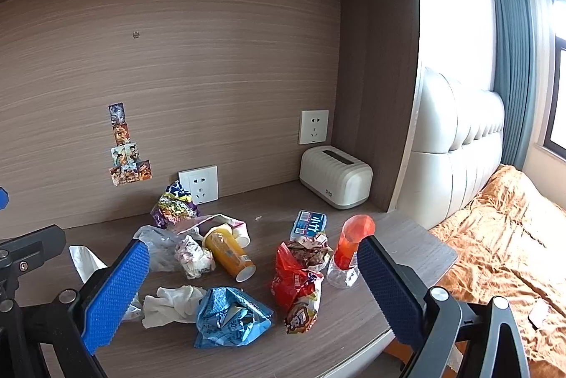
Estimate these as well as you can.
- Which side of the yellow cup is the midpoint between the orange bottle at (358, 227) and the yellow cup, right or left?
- right
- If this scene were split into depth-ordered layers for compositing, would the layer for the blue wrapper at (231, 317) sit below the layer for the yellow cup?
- no
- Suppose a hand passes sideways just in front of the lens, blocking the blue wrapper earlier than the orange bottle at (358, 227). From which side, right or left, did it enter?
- left
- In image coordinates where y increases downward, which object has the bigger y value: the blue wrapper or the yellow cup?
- the blue wrapper
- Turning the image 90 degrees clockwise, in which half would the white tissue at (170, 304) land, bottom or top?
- top
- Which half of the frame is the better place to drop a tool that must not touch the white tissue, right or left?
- right
